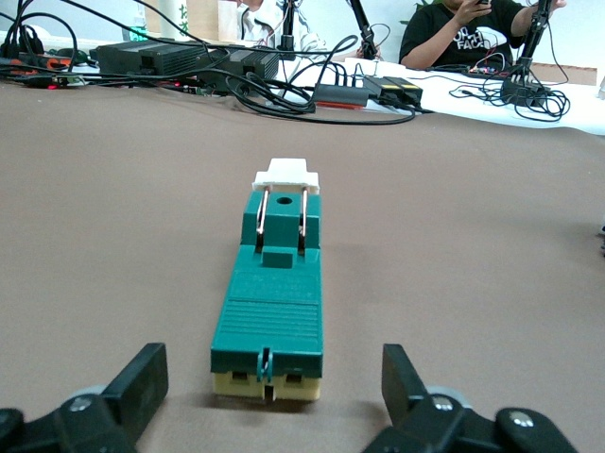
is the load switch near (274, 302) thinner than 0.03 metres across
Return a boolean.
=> false
